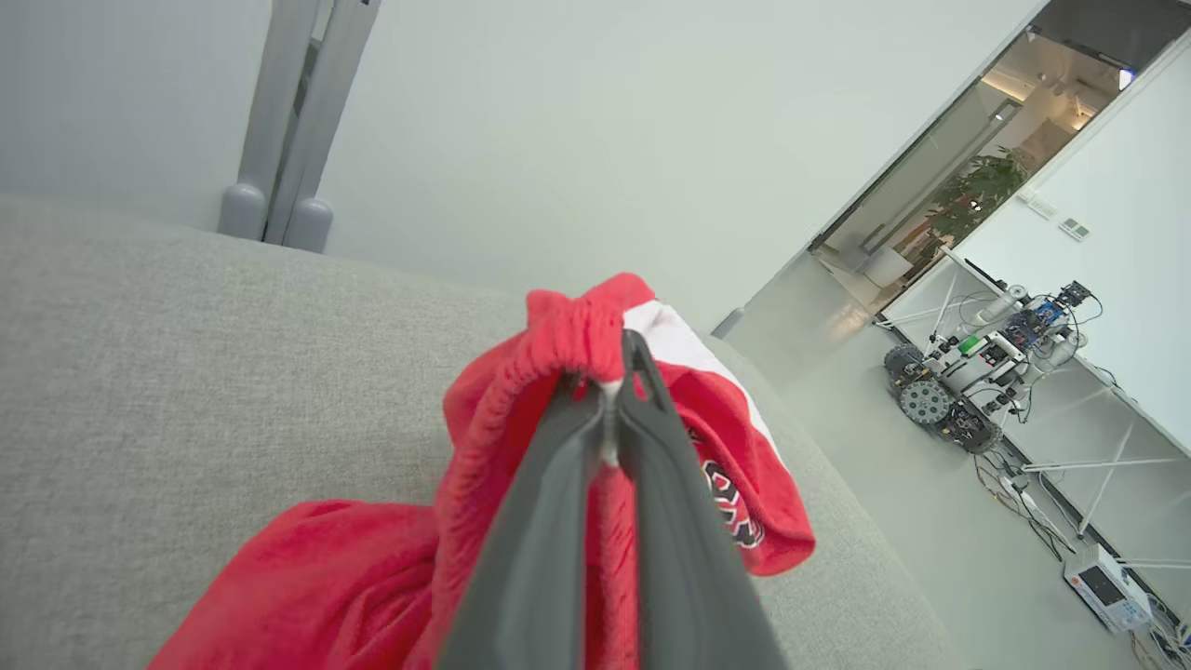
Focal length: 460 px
Relative to the small wheel near (924, 401), the red garment near (337, 592) in camera depth is closer.
Carrying the red garment near (337, 592) to the small wheel near (924, 401) means a horizontal move to the right in the frame.
